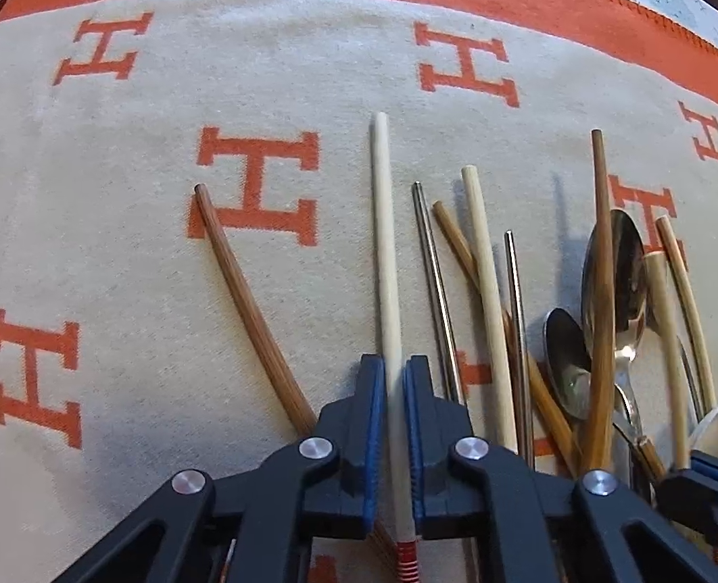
farther one between the point at (431, 96) and the point at (700, 513): The point at (431, 96).
z offset the point at (479, 30) from the point at (132, 207): 3.5 cm.
lens-to-point at (385, 81) distance: 15.4 cm.
distance from the point at (700, 513) to the point at (122, 217): 21.8 cm.
real distance the point at (431, 96) to the point at (385, 81): 2.0 cm.
measured depth of the point at (136, 254): 12.9 cm.
Euclidean the point at (132, 207)–the point at (136, 254): 1.8 cm.
